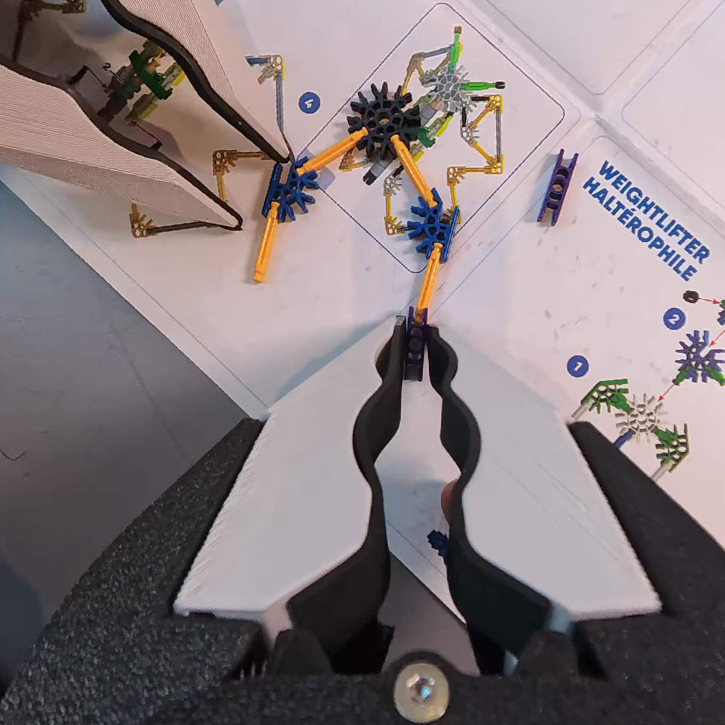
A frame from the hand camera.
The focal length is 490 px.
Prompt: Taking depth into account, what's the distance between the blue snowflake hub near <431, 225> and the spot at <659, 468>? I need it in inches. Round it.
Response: About 4 inches, straight-line.

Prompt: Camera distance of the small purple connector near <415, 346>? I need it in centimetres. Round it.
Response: Maybe 15 centimetres.

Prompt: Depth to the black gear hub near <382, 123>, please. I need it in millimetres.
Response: The depth is 157 millimetres.

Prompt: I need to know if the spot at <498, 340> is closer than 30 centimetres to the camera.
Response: yes

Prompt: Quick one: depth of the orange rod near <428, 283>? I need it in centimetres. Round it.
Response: About 15 centimetres from the camera.

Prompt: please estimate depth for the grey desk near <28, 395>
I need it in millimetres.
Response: Approximately 172 millimetres.

